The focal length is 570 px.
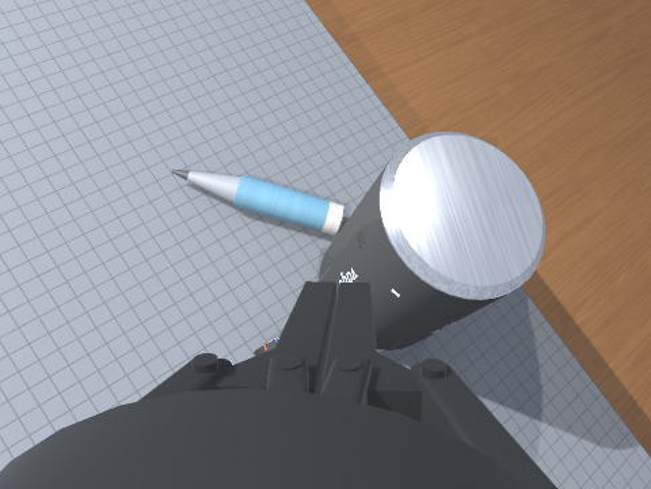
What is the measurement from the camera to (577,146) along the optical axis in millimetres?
1361

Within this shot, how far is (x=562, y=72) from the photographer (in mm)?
1440

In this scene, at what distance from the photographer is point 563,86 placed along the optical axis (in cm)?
142.3

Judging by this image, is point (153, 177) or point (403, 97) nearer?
point (153, 177)

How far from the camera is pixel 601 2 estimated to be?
1.584 metres

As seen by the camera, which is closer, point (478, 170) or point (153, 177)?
point (478, 170)

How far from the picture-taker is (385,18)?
1.351 meters

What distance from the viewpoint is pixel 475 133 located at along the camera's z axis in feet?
4.247

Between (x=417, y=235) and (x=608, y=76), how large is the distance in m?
1.520

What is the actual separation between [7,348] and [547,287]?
43.73 inches

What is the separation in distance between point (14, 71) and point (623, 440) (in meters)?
0.399

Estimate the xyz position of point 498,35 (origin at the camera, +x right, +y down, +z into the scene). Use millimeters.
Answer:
(438, -528, 1427)

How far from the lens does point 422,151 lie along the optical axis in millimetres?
229

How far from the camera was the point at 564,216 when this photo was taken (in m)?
1.274

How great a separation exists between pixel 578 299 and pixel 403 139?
98.9cm

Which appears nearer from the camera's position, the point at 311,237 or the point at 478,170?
the point at 478,170

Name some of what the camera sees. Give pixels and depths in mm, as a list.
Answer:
- can [438, 237]: 217 mm
- marker [270, 200]: 309 mm

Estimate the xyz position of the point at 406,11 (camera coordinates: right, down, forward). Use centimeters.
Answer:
(19.5, -56.2, 137.6)
